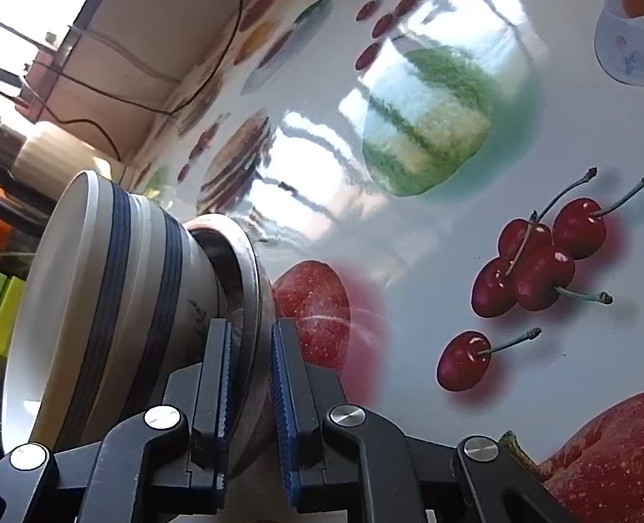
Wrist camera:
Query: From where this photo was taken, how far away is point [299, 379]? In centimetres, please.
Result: Roughly 9.6 cm
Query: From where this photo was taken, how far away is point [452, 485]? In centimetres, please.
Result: Roughly 7.1 cm
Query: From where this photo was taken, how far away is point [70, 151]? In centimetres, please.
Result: Roughly 55.0 cm
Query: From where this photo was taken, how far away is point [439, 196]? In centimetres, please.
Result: Roughly 16.0 cm
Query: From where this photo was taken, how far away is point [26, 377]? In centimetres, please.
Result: Roughly 15.5 cm
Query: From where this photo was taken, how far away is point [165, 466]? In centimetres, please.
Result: Roughly 7.1 cm
